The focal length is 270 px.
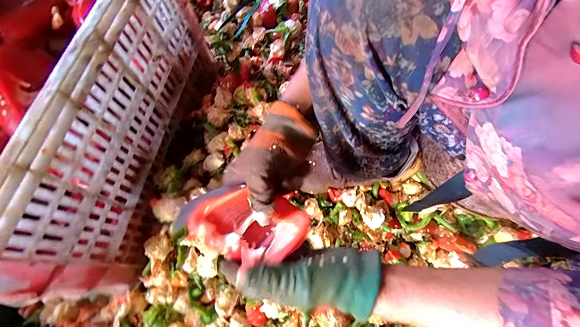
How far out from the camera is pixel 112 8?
0.893ft

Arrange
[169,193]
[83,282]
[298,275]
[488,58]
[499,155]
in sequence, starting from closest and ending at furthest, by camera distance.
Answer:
[488,58] < [499,155] < [298,275] < [83,282] < [169,193]

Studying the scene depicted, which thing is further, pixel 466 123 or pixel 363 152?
pixel 363 152

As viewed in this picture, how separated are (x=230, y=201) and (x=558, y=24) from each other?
0.908ft

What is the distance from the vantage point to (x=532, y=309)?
0.191m

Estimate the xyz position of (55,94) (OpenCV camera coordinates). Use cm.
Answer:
(-20.8, -6.1, 24.3)

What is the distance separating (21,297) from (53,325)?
0.726ft

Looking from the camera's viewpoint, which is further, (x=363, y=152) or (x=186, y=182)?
(x=186, y=182)

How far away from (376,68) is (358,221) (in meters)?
0.348

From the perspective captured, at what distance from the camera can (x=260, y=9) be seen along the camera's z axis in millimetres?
547

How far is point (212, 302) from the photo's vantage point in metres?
0.452

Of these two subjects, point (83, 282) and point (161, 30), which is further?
point (161, 30)

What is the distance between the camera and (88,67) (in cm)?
27.4

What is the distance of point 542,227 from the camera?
0.197m

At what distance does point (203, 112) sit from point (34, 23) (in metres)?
0.230

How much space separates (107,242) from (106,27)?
0.260 metres

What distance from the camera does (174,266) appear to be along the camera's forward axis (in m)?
0.436

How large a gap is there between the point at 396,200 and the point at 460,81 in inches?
13.86

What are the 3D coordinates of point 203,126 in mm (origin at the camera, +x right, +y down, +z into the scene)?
(-150, -63, 473)

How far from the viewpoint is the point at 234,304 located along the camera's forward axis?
43.6 cm

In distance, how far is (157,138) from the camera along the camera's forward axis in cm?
42.1

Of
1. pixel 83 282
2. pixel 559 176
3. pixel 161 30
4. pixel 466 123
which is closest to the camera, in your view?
pixel 559 176

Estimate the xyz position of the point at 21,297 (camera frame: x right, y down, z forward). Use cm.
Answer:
(-25.6, 12.7, 26.2)
